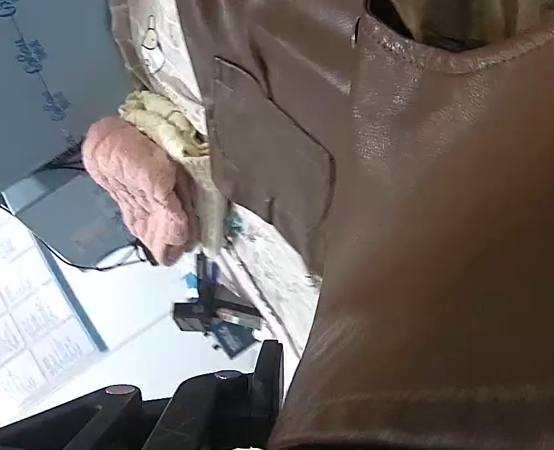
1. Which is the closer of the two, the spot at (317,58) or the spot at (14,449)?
spot at (14,449)
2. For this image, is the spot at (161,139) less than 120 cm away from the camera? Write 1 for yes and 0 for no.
1
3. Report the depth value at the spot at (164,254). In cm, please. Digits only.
68.4
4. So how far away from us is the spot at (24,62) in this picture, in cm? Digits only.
49.3
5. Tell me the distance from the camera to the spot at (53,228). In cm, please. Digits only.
84.1
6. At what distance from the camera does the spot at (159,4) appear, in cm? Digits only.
45.4
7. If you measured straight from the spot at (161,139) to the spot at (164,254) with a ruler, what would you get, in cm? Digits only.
18.1
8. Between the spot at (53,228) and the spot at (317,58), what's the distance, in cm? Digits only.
72.2
